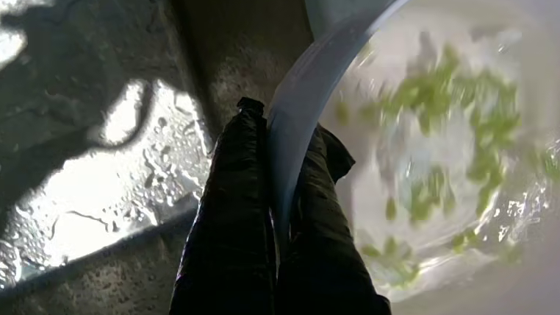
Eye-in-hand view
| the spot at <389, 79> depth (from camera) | 16.1 cm |
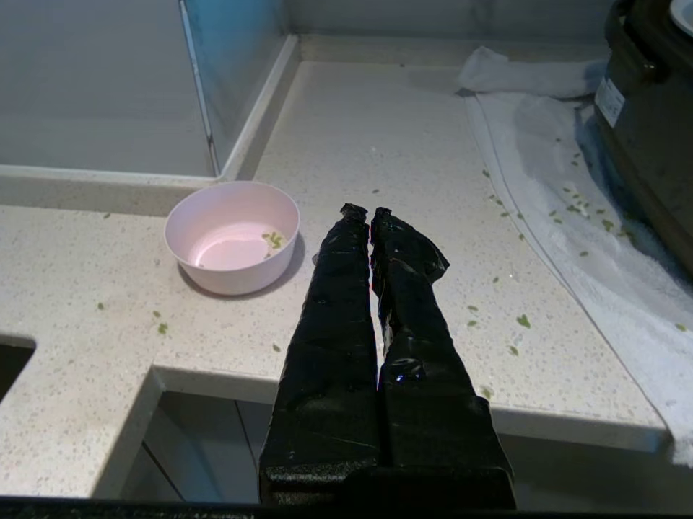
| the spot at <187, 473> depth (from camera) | 43.6 cm |
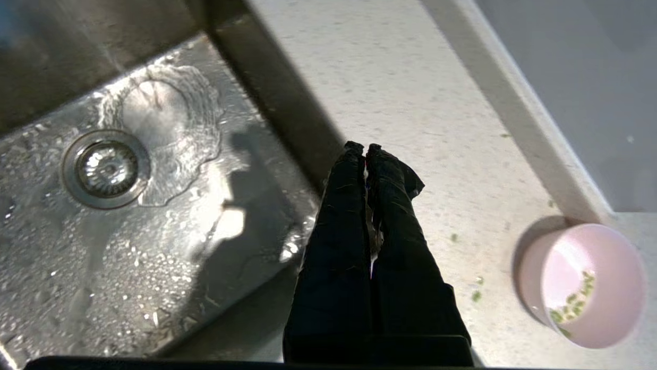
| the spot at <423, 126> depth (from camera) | 36.2 cm |
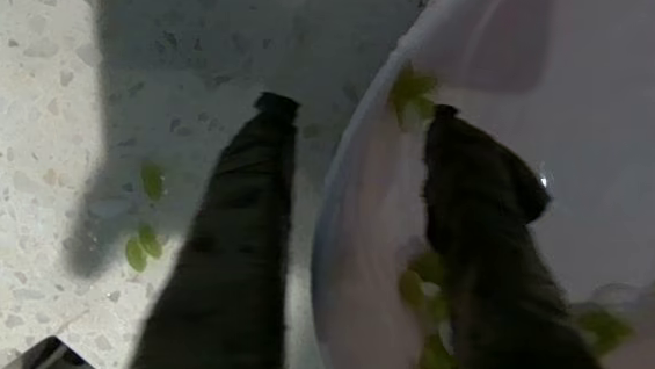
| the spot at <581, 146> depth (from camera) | 15.5 cm |
